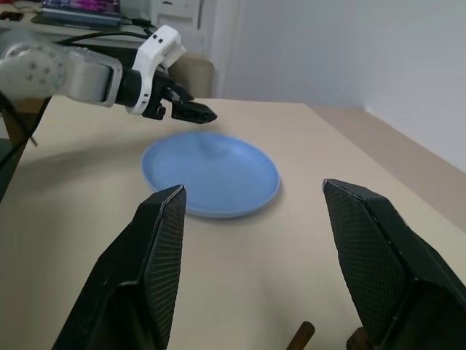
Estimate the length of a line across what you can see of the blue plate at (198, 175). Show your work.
Physical span ≈ 18.6 cm
Endpoints: (143, 175), (278, 175)
Apparent span = 278 - 143 = 135 px
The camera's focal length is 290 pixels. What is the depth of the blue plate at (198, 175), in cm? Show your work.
Distance from the camera = focal length × physical span / apparent span = 290 × 18.6 / 135 = 40.0 cm
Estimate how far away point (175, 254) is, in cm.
8.1
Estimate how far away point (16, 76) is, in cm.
27.5
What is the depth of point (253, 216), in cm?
36.0
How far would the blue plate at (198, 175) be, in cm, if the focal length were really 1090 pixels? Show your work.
Distance from the camera = focal length × physical span / apparent span = 1090 × 18.6 / 135 = 150.2 cm
